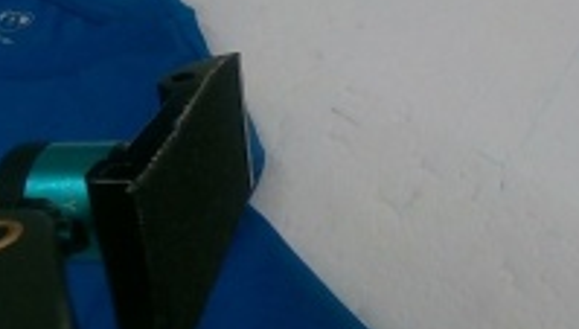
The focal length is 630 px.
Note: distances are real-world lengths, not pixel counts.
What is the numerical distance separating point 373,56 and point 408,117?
3.2 cm

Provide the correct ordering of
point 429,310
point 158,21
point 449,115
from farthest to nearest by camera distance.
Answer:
1. point 158,21
2. point 449,115
3. point 429,310

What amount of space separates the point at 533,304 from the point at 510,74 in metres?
0.089

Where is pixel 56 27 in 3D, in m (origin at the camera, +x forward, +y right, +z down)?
(0.263, -0.091, -0.055)

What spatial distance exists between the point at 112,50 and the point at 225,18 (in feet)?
0.149

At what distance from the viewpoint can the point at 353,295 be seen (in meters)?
0.195

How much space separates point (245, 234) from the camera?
200mm

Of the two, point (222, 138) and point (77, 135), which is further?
point (77, 135)

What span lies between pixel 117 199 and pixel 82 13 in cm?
21.1

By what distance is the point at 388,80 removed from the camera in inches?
9.29

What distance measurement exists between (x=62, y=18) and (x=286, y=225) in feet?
0.431

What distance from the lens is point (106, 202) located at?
7.6 cm

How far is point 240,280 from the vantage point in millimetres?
189

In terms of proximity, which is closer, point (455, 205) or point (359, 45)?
point (455, 205)

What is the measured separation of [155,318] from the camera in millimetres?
80

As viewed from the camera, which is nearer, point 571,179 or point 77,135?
point 571,179

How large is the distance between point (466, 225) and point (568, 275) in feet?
0.114

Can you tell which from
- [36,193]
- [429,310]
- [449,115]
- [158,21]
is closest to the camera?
[36,193]

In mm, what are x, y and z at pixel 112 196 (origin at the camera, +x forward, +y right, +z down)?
(75, -19, 3)

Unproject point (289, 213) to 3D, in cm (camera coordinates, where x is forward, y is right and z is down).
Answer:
(21.2, 0.1, 1.6)

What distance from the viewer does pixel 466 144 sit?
218mm

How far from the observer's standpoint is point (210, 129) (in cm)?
9.4

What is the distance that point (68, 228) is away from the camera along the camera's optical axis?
0.270ft
